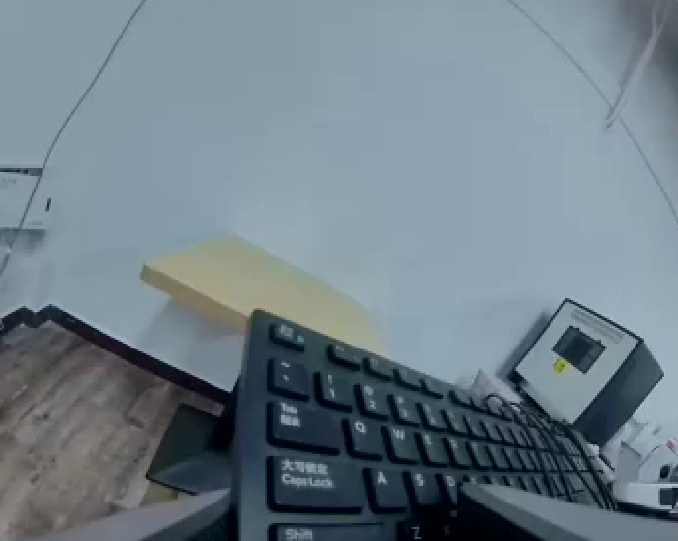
(1) Depth of the spot at column 635, row 273 from the viewer?
Options: 50.1 cm | 23.8 cm | 105.4 cm
Solution: 50.1 cm
(2) Work out which of the spot at column 139, row 243 and the spot at column 550, row 354 is closer to the camera.
Options: the spot at column 139, row 243 | the spot at column 550, row 354
Solution: the spot at column 550, row 354
(3) How far off is the spot at column 261, row 147 from whoever took this picture?
Options: 54.3 cm | 98.9 cm | 29.8 cm | 16.4 cm
Solution: 54.3 cm
(4) What's the depth of the spot at column 451, row 222 in this frame?
Options: 53.7 cm | 92.8 cm
Solution: 53.7 cm
(5) Depth reading at the spot at column 376, row 85?
Options: 96.9 cm | 26.5 cm | 50.7 cm | 13.9 cm
Solution: 50.7 cm
(6) please estimate depth for the spot at column 99, row 277
Options: 56.2 cm | 90.4 cm | 145.4 cm
Solution: 56.2 cm
(7) The spot at column 635, row 273 from the spot at column 99, row 277, distance?
Options: 117.4 cm | 61.4 cm
Solution: 117.4 cm
(8) Straight-line distance, the spot at column 139, row 243 to the spot at column 451, row 222?
Options: 35.4 cm | 61.6 cm | 20.3 cm
Solution: 61.6 cm
